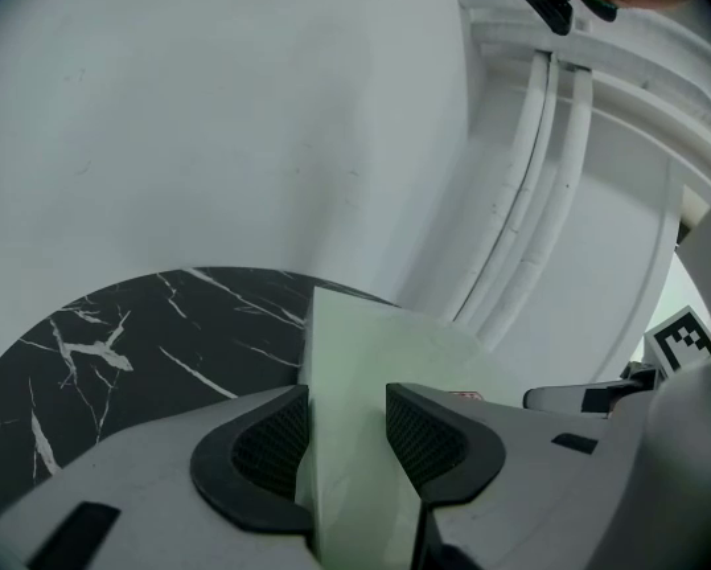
Please estimate how far point (467, 360) lies from point (422, 286). I need it in cm. Tell me briefly.
That's roughly 82.0 cm.
Compare the depth of point (467, 360) and point (422, 286). Which is farther? Tell me briefly.
Point (422, 286) is further away.
Could you figure out which of point (373, 131) and point (467, 318) is farther away? Tell me briefly.
I'd go with point (467, 318).
i need the depth for point (331, 168)
I need it in cm. Tell me briefly.
41.6 cm from the camera.
distance from camera to point (344, 192) (cm)? Tell me briefly.
Looks like 47.7 cm.
